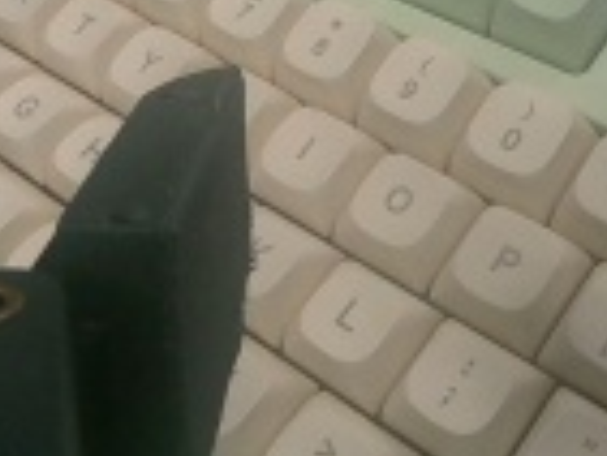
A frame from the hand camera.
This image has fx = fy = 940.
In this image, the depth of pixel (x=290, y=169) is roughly 6 in.
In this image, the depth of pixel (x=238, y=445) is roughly 5 in.
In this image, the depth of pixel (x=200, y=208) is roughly 3 in.
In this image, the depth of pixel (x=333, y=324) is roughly 5 in.
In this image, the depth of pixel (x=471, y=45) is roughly 6 in.
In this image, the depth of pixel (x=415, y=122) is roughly 6 in.
